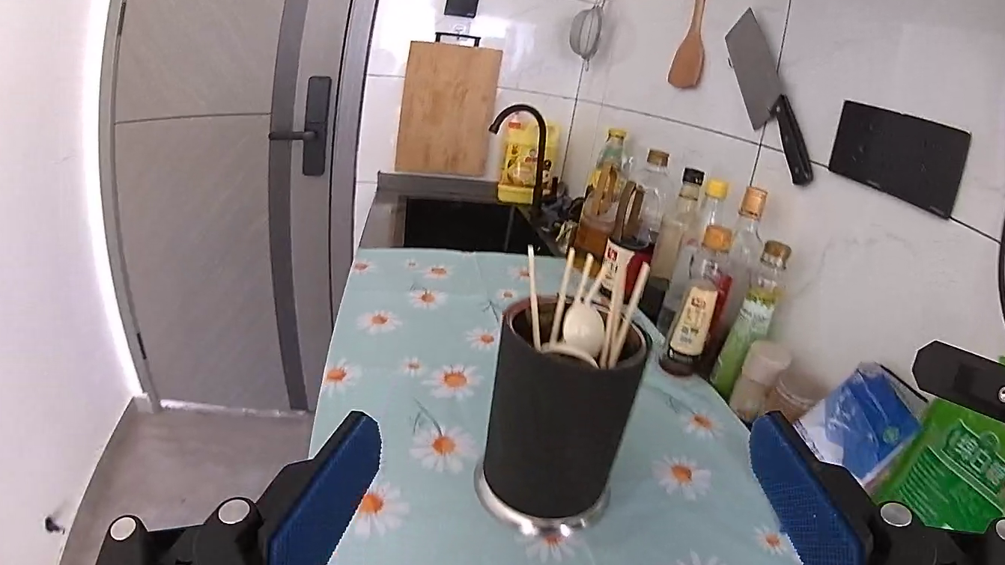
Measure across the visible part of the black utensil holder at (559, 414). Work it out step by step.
Actual size ≈ 9.7 cm
Opposite edges: (492, 401), (624, 431)
Apparent size = sqrt((624 - 492)^2 + (431 - 401)^2) = 135 px
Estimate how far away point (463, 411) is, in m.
0.459
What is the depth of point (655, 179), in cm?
73.2
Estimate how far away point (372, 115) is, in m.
1.124
